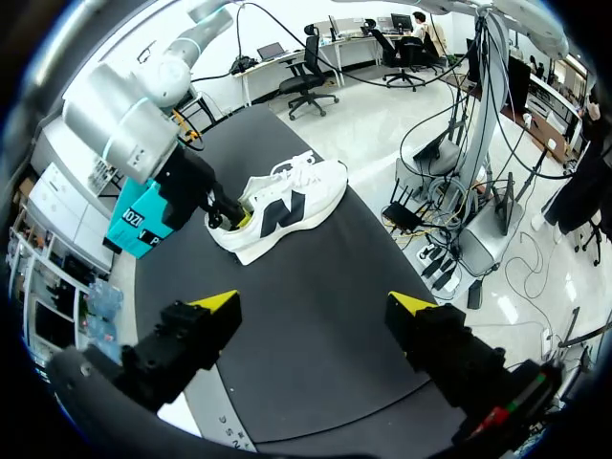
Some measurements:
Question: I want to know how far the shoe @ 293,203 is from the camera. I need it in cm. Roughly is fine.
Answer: 35 cm

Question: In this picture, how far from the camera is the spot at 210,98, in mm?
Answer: 2430 mm

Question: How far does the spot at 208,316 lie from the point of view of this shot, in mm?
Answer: 70 mm

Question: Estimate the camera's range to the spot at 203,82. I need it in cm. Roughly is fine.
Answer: 217 cm

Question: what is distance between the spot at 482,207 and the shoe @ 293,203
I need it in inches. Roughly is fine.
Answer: 40 in

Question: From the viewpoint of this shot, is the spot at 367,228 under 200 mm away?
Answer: nope

